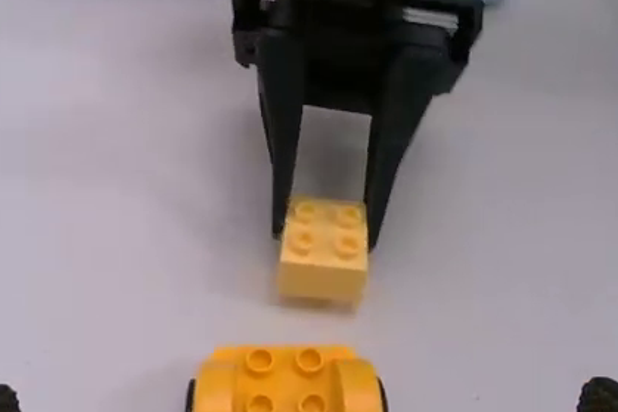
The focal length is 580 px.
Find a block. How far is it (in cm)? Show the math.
Location: (322, 262)
Endpoints: (319, 298), (330, 201)
Span in the image = sqrt((330 - 319)^2 + (298 - 201)^2) = 98 px
Real span ≈ 3.9 cm
Depth = focal length * real span / span in the image = 580 * 3.9 / 98 = 23.1 cm
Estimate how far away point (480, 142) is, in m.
0.31
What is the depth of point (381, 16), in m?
0.22
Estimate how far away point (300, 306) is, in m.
0.23
